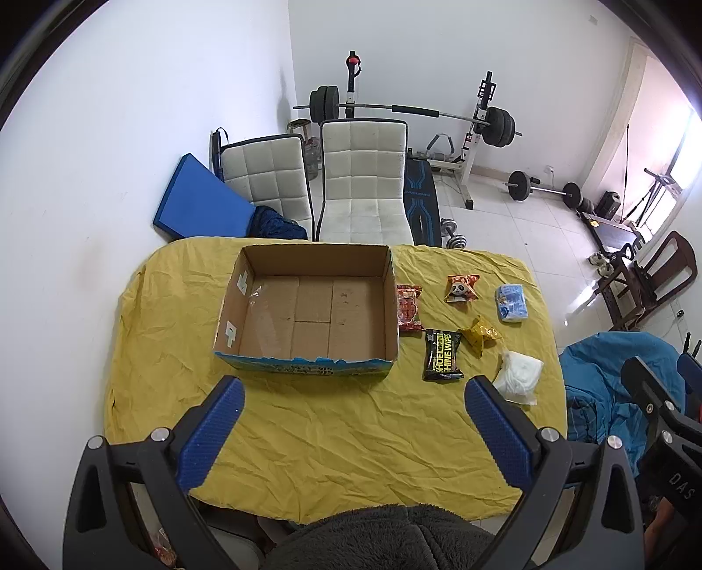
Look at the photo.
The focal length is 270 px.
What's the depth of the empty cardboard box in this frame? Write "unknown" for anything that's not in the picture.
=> 589 mm
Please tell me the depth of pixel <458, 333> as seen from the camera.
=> 555 mm
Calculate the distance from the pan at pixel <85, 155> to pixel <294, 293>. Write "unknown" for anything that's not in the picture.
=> unknown
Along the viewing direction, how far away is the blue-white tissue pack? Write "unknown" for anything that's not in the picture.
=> 566 mm
